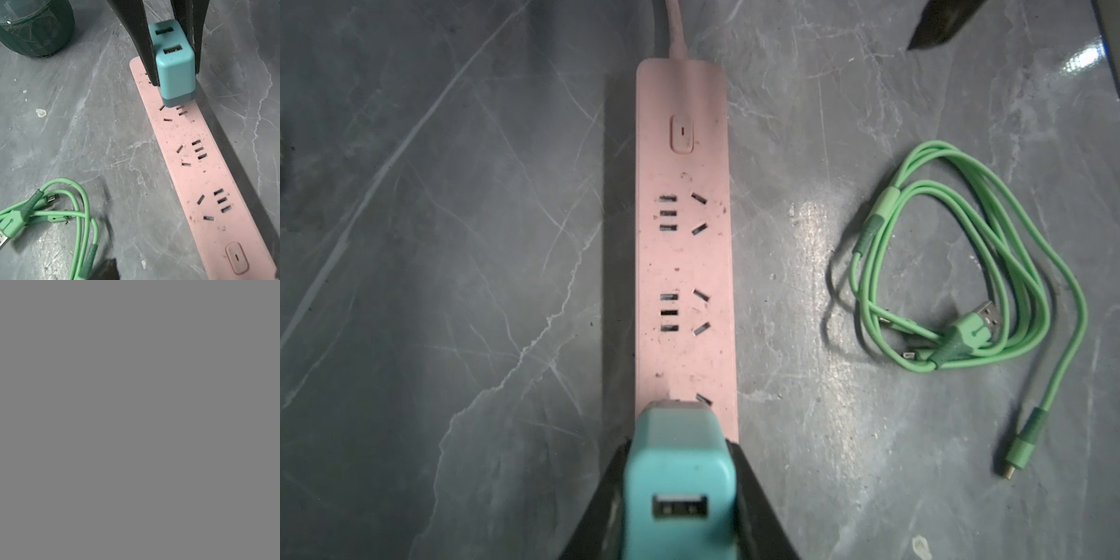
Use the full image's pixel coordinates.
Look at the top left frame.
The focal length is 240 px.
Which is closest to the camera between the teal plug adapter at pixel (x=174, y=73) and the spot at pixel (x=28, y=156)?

That's the teal plug adapter at pixel (x=174, y=73).

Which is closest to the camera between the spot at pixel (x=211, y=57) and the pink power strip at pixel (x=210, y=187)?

That's the pink power strip at pixel (x=210, y=187).

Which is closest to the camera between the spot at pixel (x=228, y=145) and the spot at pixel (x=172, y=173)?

That's the spot at pixel (x=172, y=173).

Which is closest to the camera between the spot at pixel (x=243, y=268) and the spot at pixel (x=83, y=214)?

That's the spot at pixel (x=243, y=268).

